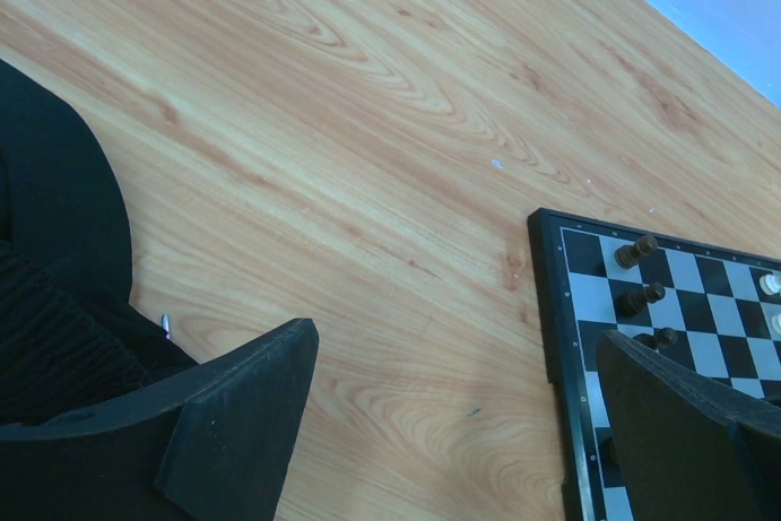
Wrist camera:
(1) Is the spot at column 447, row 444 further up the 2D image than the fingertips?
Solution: No.
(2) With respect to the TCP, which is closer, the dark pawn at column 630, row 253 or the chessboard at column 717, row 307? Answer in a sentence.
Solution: Given the dark pawn at column 630, row 253 and the chessboard, the closer one to the gripper is the dark pawn.
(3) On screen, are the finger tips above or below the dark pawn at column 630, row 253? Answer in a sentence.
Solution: The finger tips appear below the dark pawn at column 630, row 253 in the picture.
